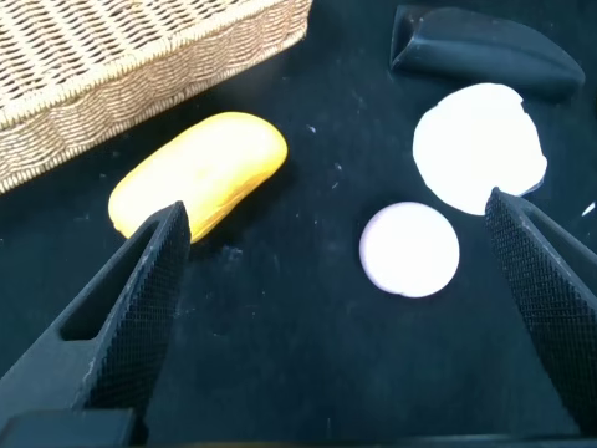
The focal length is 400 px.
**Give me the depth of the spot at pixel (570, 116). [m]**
0.387 m

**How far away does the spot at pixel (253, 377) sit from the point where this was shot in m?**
0.260 m

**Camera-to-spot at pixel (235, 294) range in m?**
0.272 m

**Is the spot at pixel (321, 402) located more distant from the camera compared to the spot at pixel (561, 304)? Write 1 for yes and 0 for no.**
1

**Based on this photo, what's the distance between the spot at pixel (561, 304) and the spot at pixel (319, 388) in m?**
0.206 m

